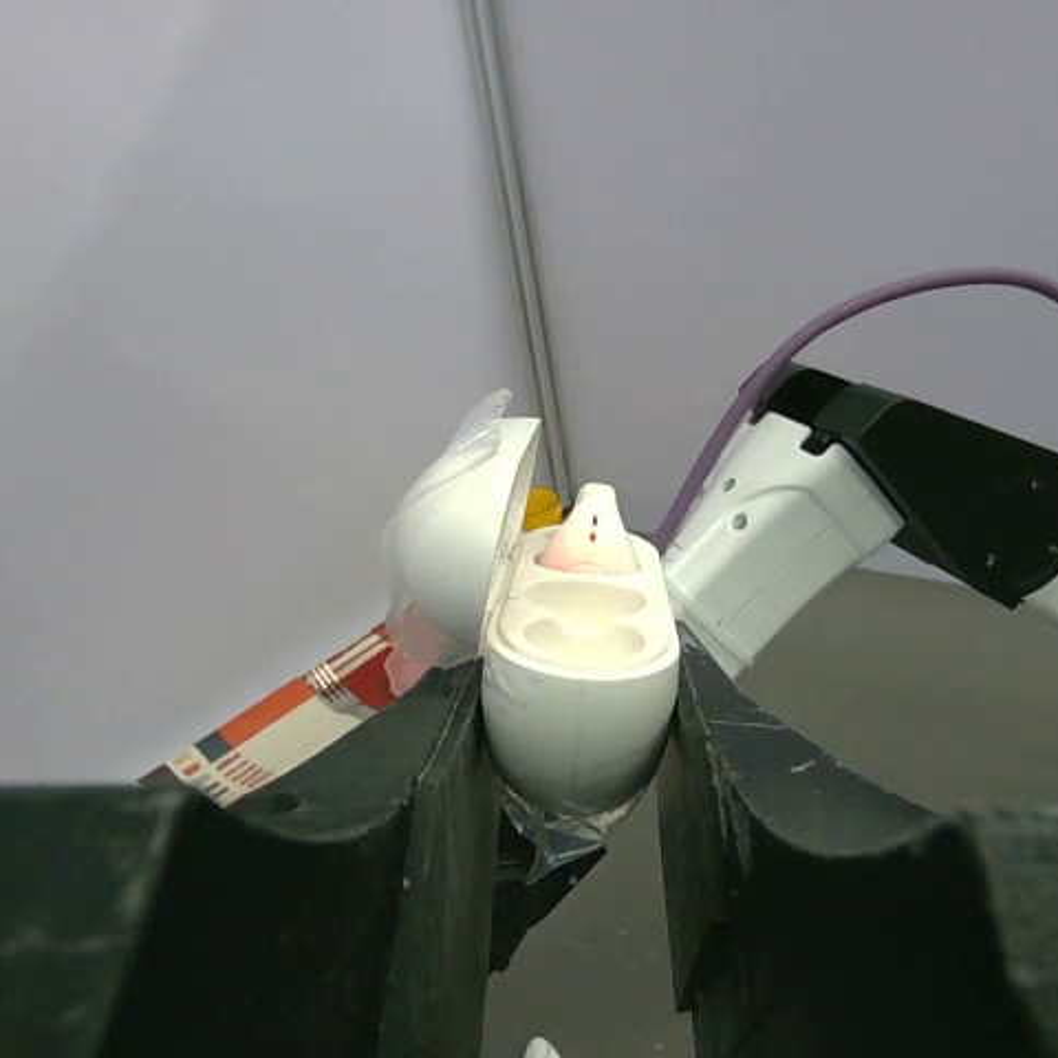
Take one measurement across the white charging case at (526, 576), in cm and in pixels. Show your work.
Actual size ≈ 5.3 cm
Endpoints: (453, 455), (649, 779)
Size in pixels = √((649 - 453)² + (779 - 455)²) = 379 px
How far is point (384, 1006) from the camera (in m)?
0.065
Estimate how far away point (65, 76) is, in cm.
65.6
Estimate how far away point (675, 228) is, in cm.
94.2
